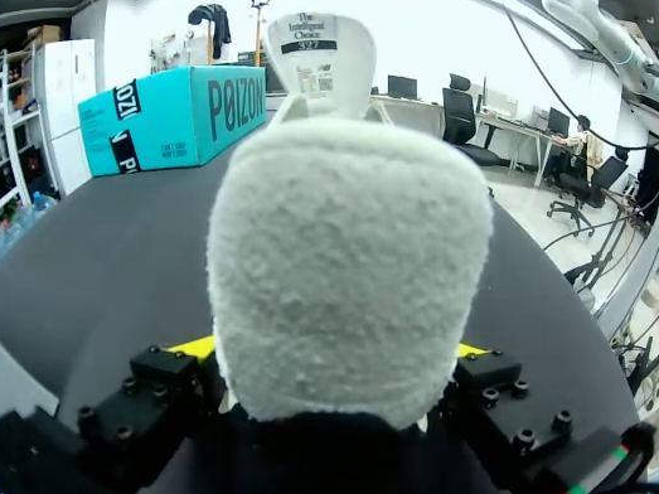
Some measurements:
<question>What depth would a depth sensor at the camera report for the spot at (286,319)?</question>
<answer>4.9 cm.</answer>
<question>Which is at less depth: the spot at (499,321) or the spot at (424,361)?</question>
<answer>The spot at (424,361).</answer>
<question>What distance separates the spot at (175,197) from the camera?</question>
<answer>27.2 cm.</answer>
<question>What's nearer the camera in this picture, the spot at (106,350) or the spot at (527,134)?</question>
<answer>The spot at (106,350).</answer>
<question>In this picture, how far from the camera is the spot at (425,115)?</question>
<answer>287.5 cm.</answer>
<question>Estimate, in the real 3D scene, the distance from the spot at (286,319) to the spot at (175,197).</question>
<answer>29.2 cm.</answer>
